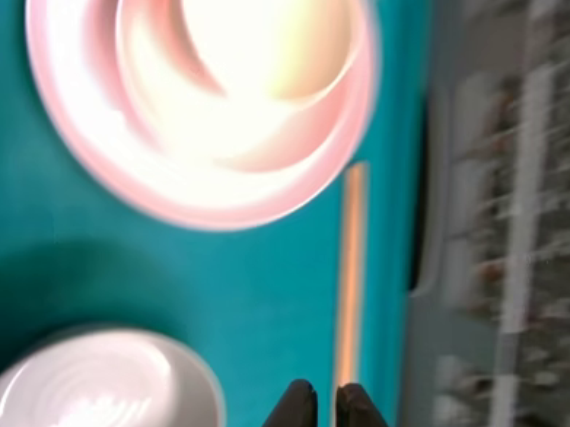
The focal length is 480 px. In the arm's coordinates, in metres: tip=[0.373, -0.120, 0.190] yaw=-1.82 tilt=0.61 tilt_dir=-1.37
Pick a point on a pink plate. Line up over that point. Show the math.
Pink plate: at (201, 196)
Spot straight below the gripper: (134, 233)
Offset right in the picture ≈ 0.033 m
Offset up in the picture ≈ 0.020 m
Picture right, in the arm's axes = (cos(yaw), sin(yaw)) = (cos(-1.82), sin(-1.82)) = (-0.247, -0.969)
Picture up, in the arm's axes = (-sin(yaw), cos(yaw)) = (0.969, -0.247)
Move = offset right × picture right + offset up × picture up = 0.033 × (-0.247, -0.969) + 0.020 × (0.969, -0.247) = (0.011, -0.037) m
Goal = tip + move = (0.373, -0.120) + (0.011, -0.037) = (0.384, -0.157) m
Length of the move = √(0.011² + (-0.037)²) = 0.039 m
Lined up before moving (within 0.02 m)? 0.039 ≥ 0.02, so no
